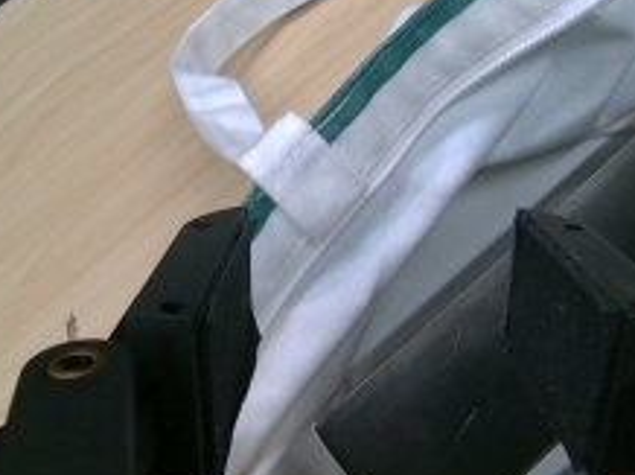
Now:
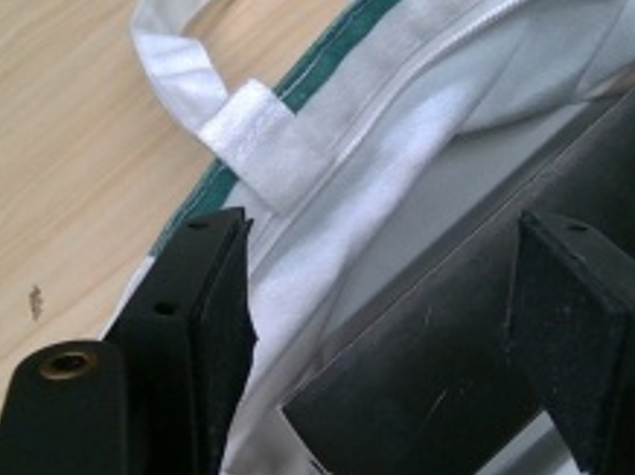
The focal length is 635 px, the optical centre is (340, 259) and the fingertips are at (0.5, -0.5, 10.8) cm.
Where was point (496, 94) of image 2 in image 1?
[520, 128]
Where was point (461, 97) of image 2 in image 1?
[486, 131]
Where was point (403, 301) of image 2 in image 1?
[433, 324]
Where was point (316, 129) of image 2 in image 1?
[349, 159]
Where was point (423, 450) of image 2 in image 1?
[454, 468]
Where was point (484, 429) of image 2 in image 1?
[515, 448]
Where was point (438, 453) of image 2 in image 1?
[469, 471]
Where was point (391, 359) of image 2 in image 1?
[422, 380]
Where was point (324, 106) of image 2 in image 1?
[357, 137]
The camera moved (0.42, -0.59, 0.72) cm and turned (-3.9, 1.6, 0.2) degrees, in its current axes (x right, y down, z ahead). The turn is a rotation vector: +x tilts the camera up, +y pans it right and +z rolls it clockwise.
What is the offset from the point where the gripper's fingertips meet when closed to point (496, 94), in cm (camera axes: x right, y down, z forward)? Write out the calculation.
In image 1: (520, 128)
Lens distortion: small
With the camera's turn undone = (520, 128) rotated by (3.9, -1.6, -0.2) degrees = (503, 83)
Disparity in y = 83 − 94 = -11 px
Pixels from centre = 83 − 259 = -176 px
Depth = (focal length × move down − pixels from centre × move ahead) ÷ disparity = (635 × (-0.59) − (-176) × 0.72) ÷ (-11) = (-374.65 − (-126.72)) ÷ (-11) = -247.93 ÷ (-11) = 22.5 cm
Right of the camera = (x − centre x) × depth ÷ focal length = (496 − 340) × 22.5 ÷ 635 = 5.5 cm
Down from the camera = (y − centre y) × depth ÷ focal length = (94 − 259) × 22.5 ÷ 635 = -5.8 cm
Offset = (right, down, depth) − fingertips = (5.5, -5.8, 22.5) − (0.5, -0.5, 10.8) = (5.0, -5.3, 11.7) cm
Between the fingers? no
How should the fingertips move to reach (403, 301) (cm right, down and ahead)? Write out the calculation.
In image 1: (433, 324)
Lens distortion: small
With the camera's turn undone = (433, 324) rotated by (3.9, -1.6, -0.2) degrees = (415, 280)
Disparity in y = 280 − 301 = -21 px
Pixels from centre = 280 − 259 = 21 px
Depth = (focal length × move down − pixels from centre × move ahead) ÷ disparity = (635 × (-0.59) − 21 × 0.72) ÷ (-21) = (-374.65 − 15.12) ÷ (-21) = -389.77 ÷ (-21) = 18.6 cm
Right of the camera = (x − centre x) × depth ÷ focal length = (403 − 340) × 18.6 ÷ 635 = 1.8 cm
Down from the camera = (y − centre y) × depth ÷ focal length = (301 − 259) × 18.6 ÷ 635 = 1.2 cm
Offset = (right, down, depth) − fingertips = (1.8, 1.2, 18.6) − (0.5, -0.5, 10.8) = (1.3, 1.7, 7.8) cm
Between the fingers? no
